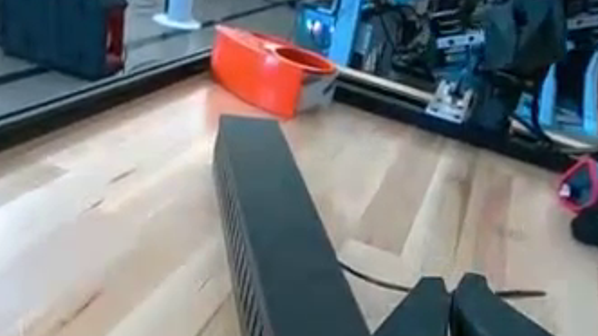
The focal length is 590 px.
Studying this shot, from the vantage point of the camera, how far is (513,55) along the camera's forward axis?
52.6 cm

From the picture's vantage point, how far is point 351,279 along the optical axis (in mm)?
427

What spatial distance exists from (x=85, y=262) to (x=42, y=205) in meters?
0.078

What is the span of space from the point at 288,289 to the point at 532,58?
1.148 ft

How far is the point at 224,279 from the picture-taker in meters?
0.404

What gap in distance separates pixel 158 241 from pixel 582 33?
0.418 meters

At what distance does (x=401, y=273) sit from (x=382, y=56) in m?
2.478

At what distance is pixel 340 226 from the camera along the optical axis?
49.5 cm

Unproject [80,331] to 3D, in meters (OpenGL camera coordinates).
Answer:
(-0.118, -0.090, -0.339)

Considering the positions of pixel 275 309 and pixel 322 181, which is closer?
pixel 275 309

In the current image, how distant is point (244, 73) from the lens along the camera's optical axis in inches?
29.14

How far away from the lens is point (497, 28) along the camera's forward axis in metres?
0.538

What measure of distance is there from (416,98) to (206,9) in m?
3.671

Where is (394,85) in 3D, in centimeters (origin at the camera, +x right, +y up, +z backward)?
(14.8, 12.5, -89.1)

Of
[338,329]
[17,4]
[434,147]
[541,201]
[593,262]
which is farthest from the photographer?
[17,4]

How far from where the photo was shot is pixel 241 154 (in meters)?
0.460

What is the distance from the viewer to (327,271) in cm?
33.7

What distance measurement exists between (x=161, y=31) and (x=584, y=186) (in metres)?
3.505

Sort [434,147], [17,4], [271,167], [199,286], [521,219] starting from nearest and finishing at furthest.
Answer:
[199,286], [271,167], [521,219], [434,147], [17,4]

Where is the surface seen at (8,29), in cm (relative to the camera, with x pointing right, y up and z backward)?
(-137.5, 65.8, -312.6)

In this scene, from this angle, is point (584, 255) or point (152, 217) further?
point (584, 255)

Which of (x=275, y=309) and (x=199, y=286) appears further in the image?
(x=199, y=286)

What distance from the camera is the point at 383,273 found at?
1.449 feet
